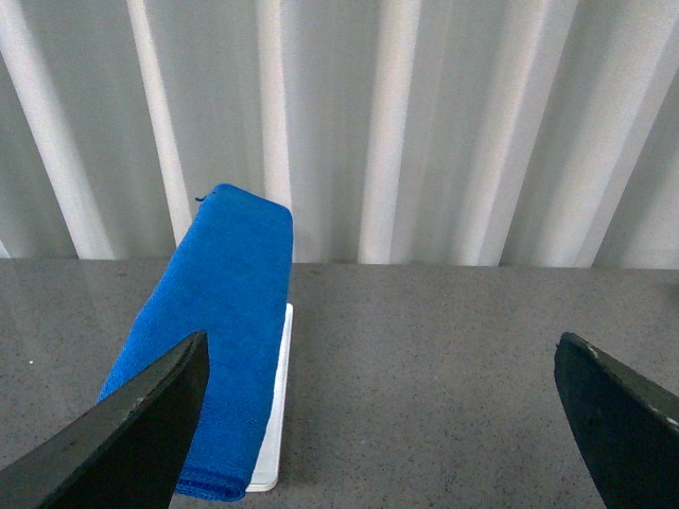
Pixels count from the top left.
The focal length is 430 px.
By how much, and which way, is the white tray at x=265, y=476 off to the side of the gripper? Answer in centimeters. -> 7.3 cm left.
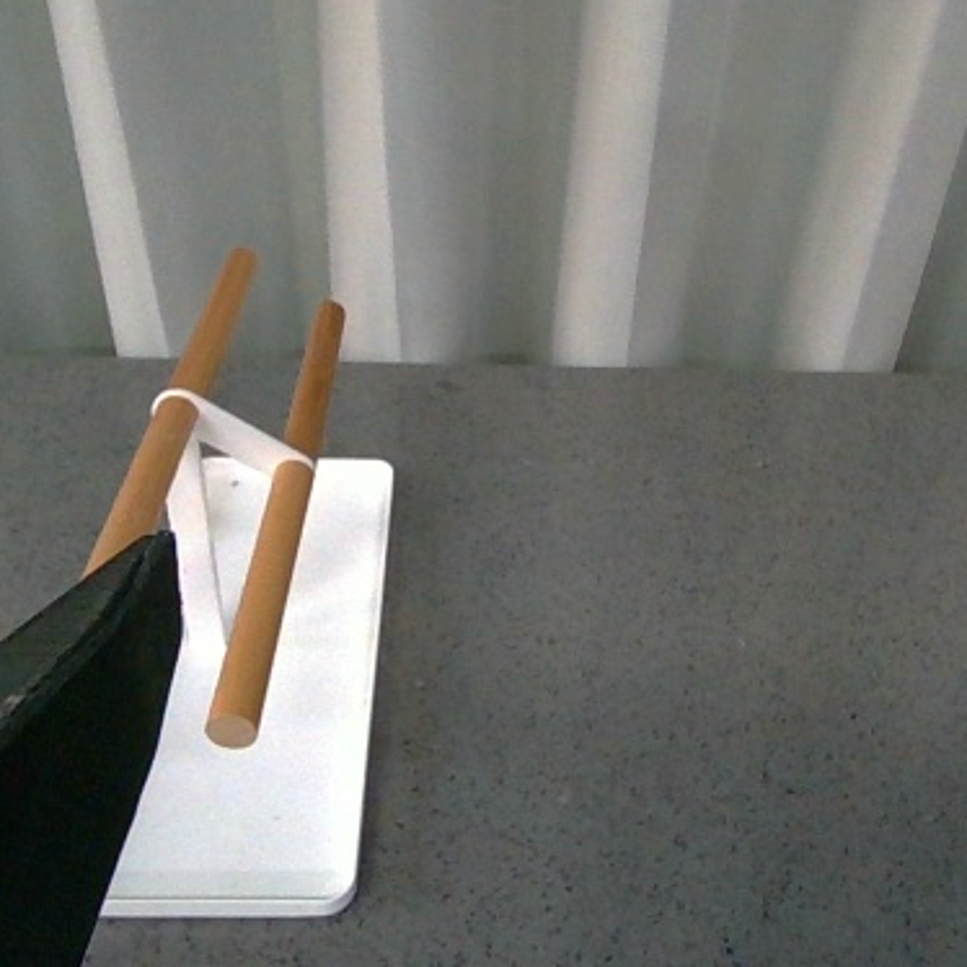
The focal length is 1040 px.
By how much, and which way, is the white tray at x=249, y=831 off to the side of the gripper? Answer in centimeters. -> 10.2 cm left.
